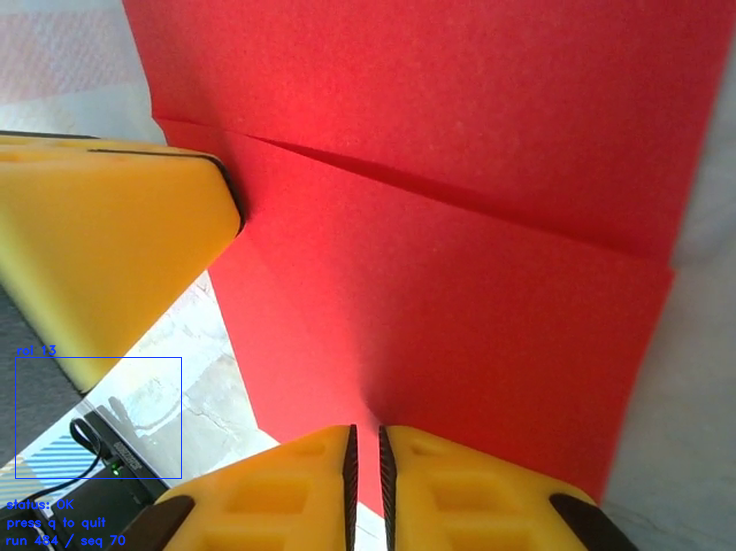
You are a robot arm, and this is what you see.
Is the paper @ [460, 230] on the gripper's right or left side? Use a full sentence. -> Compared with the jaws, the paper @ [460, 230] is off to the right.
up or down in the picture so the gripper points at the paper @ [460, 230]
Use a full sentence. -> In the camera picture, the vertical way to aim at the paper @ [460, 230] is up.
